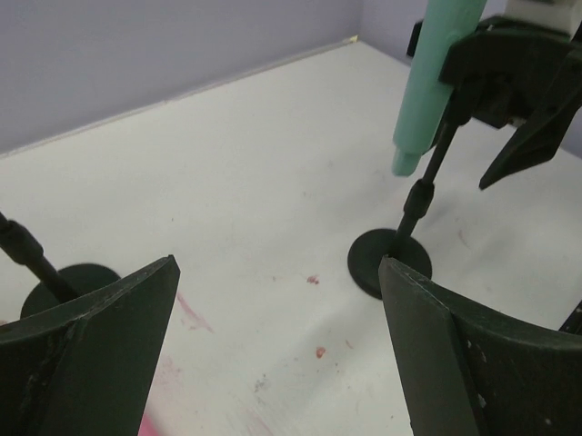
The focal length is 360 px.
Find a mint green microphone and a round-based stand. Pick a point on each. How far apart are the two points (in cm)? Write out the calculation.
Mint green microphone: at (451, 20), depth ≈ 22.3 cm
Round-based stand: at (370, 247), depth ≈ 47.5 cm
Gap in the image plane ≈ 16.1 cm
Depth gap = 47.5 − 22.3 = 25.2 cm
Straight-line distance = √(gap in the image plane² + depth gap²) = √(16.1² + 25.2²) = 29.9 cm
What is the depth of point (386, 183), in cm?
57.5
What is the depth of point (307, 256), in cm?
47.6
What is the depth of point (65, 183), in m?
0.535
